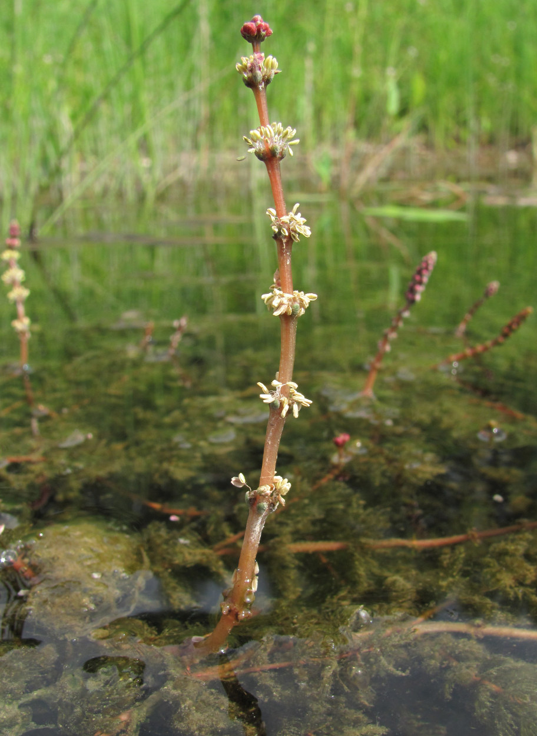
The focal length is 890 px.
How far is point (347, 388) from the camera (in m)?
0.213
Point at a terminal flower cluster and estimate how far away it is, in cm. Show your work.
Location: (420, 279)
Opposite edges: (403, 315), (433, 250)
Apparent span = sqrt((433 - 403)^2 + (315 - 250)^2) = 72 px
Real span: about 1.5 cm
Depth = focal length * real span / apparent span = 890 * 1.5 / 72 = 18.5 cm
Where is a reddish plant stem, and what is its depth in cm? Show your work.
Location: (275, 418)
Opposite edges: (218, 647), (257, 16)
Apparent span = sqrt((257 - 218)^2 + (647 - 16)^2) = 632 px
Real span: about 7.6 cm
Depth = focal length * real span / apparent span = 890 * 7.6 / 632 = 10.7 cm
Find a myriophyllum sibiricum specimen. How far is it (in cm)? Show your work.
Location: (288, 315)
Opposite edges: (217, 647), (270, 29)
Apparent span = sqrt((270 - 217)^2 + (647 - 29)^2) = 620 px
Real span: about 7.2 cm
Depth = focal length * real span / apparent span = 890 * 7.2 / 620 = 10.3 cm
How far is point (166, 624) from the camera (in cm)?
12.6
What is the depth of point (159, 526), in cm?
14.9
